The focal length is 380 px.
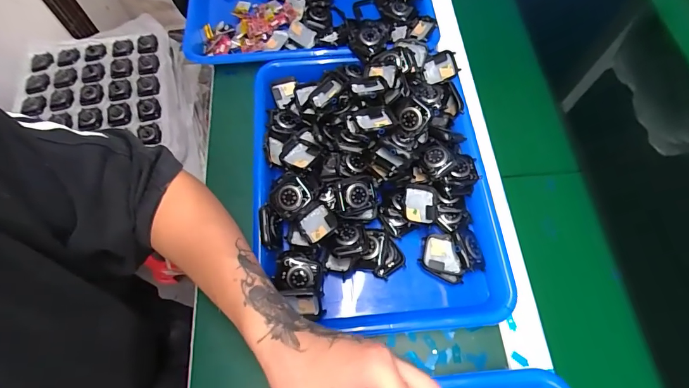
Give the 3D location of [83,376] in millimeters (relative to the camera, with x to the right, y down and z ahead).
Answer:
(-208, 146, 303)

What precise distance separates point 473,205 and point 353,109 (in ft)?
0.549

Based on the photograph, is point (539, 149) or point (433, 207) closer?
point (433, 207)

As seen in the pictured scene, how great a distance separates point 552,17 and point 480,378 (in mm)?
733

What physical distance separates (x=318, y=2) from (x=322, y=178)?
282 millimetres

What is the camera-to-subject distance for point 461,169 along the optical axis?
0.397 meters

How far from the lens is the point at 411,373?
26.8 centimetres

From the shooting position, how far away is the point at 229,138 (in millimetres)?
465

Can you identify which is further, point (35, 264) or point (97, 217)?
point (97, 217)

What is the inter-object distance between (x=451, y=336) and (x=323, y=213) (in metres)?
0.175

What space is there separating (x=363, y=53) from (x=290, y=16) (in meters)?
0.139

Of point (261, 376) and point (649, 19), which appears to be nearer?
point (261, 376)

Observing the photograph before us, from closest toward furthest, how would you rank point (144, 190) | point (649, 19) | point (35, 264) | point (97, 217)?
point (35, 264) < point (97, 217) < point (144, 190) < point (649, 19)

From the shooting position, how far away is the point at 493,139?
78.1cm

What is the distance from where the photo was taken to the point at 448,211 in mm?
403

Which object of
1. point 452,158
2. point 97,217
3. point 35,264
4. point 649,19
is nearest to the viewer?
point 35,264

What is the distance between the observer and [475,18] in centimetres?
78.3

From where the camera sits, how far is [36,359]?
10.68 inches

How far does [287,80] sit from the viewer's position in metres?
0.482

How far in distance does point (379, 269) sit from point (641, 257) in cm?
77.2

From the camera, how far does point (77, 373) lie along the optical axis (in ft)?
0.982

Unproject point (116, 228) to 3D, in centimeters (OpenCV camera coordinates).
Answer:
(-19.7, 3.0, 32.9)

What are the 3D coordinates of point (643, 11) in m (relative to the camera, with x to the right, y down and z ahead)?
(0.551, -0.335, 0.700)
